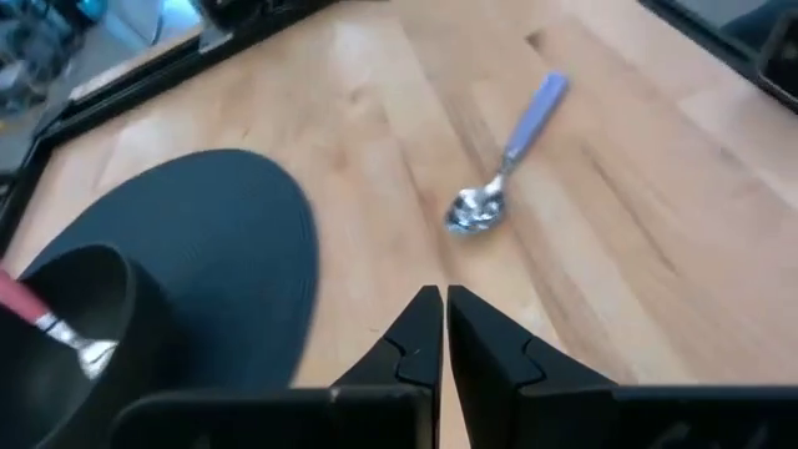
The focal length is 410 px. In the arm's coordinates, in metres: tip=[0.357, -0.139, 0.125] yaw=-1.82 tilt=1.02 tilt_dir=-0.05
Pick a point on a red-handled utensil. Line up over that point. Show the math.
Red-handled utensil: pixel (20, 299)
Where the gripper would land: (498, 407)
Gap right in the picture ≈ -0.308 m
Gap up in the picture ≈ 0.075 m
Picture right, in the arm's axes = (cos(yaw), sin(yaw)) = (cos(-1.82), sin(-1.82)) = (-0.247, -0.969)
Picture up, in the arm's axes = (-sin(yaw), cos(yaw)) = (0.969, -0.247)
Move = gap right × picture right + gap up × picture up = -0.308 × (-0.247, -0.969) + 0.075 × (0.969, -0.247) = (0.149, 0.280) m
New position = tip + move = (0.357, -0.139) + (0.149, 0.280) = (0.506, 0.141) m
Distance to move = √(0.149² + 0.280²) = 0.317 m
Lined up before moving (within 0.02 m)? 0.317 ≥ 0.02, so no
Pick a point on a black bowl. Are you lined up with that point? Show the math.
Black bowl: pixel (95, 287)
Where the gripper would land: (498, 407)
Gap right in the picture ≈ -0.273 m
Gap up in the picture ≈ 0.090 m
Picture right, in the arm's axes = (cos(yaw), sin(yaw)) = (cos(-1.82), sin(-1.82)) = (-0.247, -0.969)
Picture up, in the arm's axes = (-sin(yaw), cos(yaw)) = (0.969, -0.247)
Move = gap right × picture right + gap up × picture up = -0.273 × (-0.247, -0.969) + 0.090 × (0.969, -0.247) = (0.155, 0.242) m
New position = tip + move = (0.357, -0.139) + (0.155, 0.242) = (0.512, 0.103) m
Distance to move = √(0.155² + 0.242²) = 0.287 m
Lined up (within 0.02 m)? 0.287 ≥ 0.02, so no
